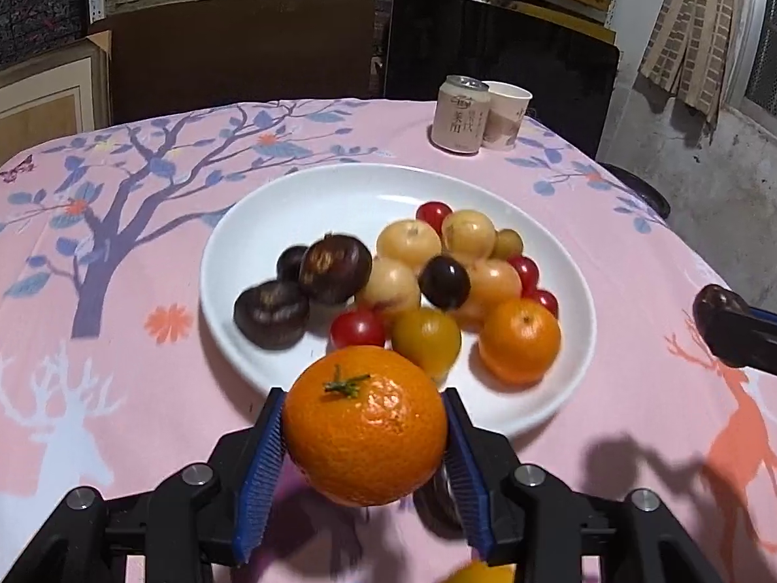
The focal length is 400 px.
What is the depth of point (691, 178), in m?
1.088
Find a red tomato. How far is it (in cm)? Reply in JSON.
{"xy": [355, 327], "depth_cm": 20.7}
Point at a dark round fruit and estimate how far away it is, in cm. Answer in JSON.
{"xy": [442, 280], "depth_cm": 21.6}
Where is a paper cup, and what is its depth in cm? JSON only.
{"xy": [511, 100], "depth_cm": 43.5}
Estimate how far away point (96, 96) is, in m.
0.883
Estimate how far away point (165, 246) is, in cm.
28.3
